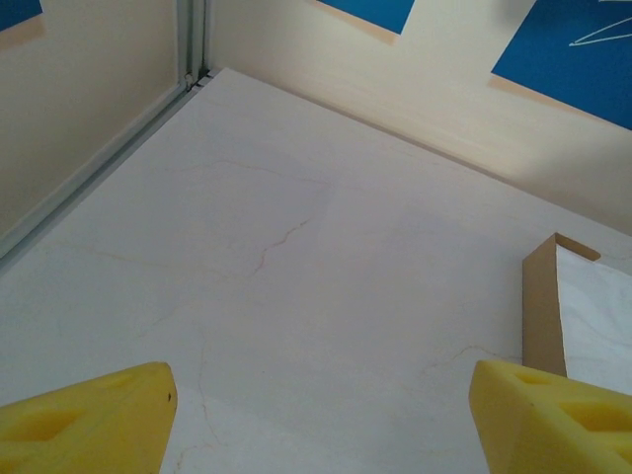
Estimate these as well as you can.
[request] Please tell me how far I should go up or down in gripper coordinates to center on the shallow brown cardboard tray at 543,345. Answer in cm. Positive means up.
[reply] -18.0
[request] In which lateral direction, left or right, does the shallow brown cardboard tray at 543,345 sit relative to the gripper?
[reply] right
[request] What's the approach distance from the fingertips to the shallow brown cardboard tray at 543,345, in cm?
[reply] 21.8
